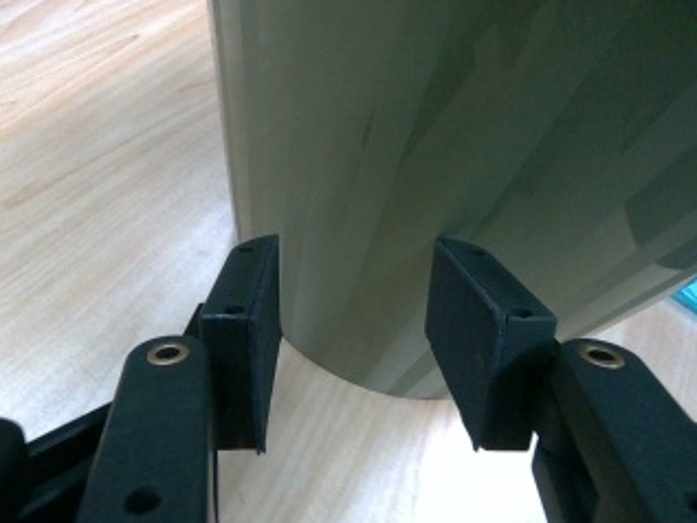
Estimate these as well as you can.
At what distance from the camera does the spot at pixel (x=216, y=368) appear?
(A) 7.5 cm
(B) 10.6 cm
(C) 15.1 cm
A
Estimate how far from the lens the spot at pixel (x=438, y=218) is.
(A) 1.2 cm
(B) 2.4 cm
(C) 4.9 cm
(D) 9.8 cm
D
How much farther away does the spot at pixel (x=176, y=315) sit than the spot at pixel (x=570, y=319)?
(A) 1.7 cm
(B) 3.7 cm
(C) 17.2 cm
(D) 8.0 cm
D
Taking the spot at pixel (x=504, y=214) as the closer one, how much farther is the spot at pixel (x=194, y=282)?
(A) 5.4 cm
(B) 11.4 cm
B
